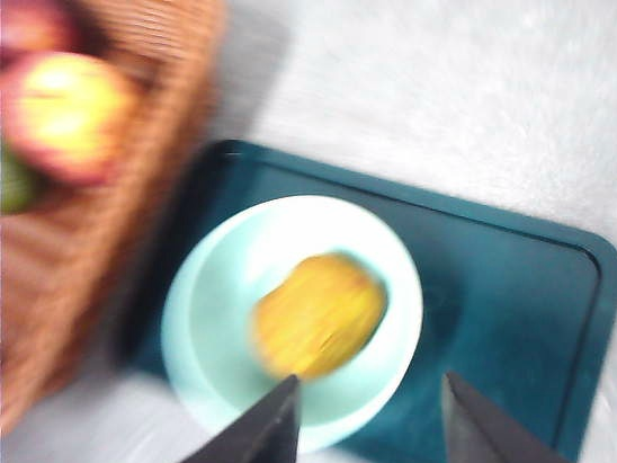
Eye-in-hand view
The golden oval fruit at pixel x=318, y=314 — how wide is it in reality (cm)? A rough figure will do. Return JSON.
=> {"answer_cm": 7}
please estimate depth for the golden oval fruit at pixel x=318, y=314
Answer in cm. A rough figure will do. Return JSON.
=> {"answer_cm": 25}
